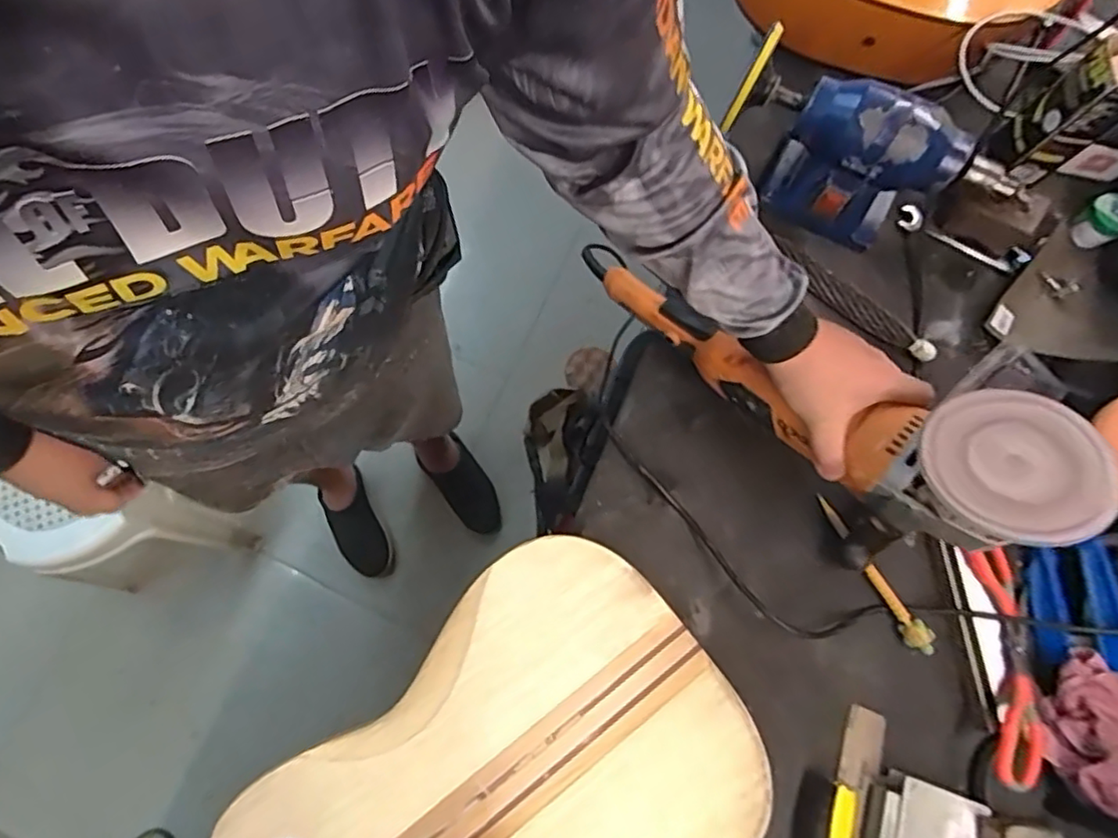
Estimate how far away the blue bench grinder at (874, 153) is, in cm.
69.8
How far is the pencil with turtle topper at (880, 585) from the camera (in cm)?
62.4
